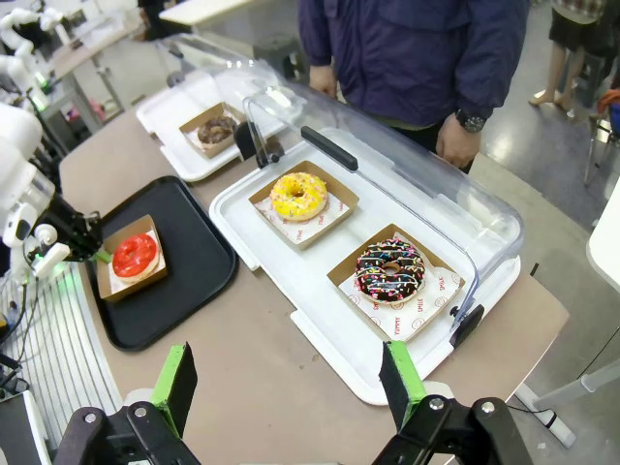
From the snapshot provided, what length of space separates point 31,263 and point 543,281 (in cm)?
161.0

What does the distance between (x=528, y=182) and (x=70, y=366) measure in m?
1.956

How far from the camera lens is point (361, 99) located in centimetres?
70.4

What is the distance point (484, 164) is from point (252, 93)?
150.3 centimetres

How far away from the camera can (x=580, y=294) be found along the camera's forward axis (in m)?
1.137

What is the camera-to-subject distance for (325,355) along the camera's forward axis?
41.9 cm

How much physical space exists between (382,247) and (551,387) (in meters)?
1.063

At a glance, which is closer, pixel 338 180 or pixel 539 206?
pixel 338 180

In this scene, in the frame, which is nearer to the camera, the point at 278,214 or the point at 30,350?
the point at 278,214

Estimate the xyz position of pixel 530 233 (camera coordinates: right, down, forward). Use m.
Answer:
(0.978, -0.024, 1.352)

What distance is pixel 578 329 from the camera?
106.3 centimetres

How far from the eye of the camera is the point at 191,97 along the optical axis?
0.903m

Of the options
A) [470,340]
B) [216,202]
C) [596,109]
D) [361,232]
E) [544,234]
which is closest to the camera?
[470,340]

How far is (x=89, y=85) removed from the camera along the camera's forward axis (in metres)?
2.469

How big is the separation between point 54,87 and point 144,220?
1.616 m

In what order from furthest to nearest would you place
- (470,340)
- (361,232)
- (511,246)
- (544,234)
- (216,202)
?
(544,234) → (216,202) → (361,232) → (470,340) → (511,246)

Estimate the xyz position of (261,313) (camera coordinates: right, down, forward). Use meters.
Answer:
(-0.071, 0.107, 0.496)

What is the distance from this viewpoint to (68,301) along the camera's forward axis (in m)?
0.750

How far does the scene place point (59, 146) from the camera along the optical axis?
2.075m

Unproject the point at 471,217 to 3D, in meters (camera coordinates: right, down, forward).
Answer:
(0.176, -0.024, 0.356)

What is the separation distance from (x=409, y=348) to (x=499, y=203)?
208mm

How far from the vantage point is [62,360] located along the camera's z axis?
65.4 centimetres

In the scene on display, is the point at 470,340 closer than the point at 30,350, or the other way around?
the point at 470,340
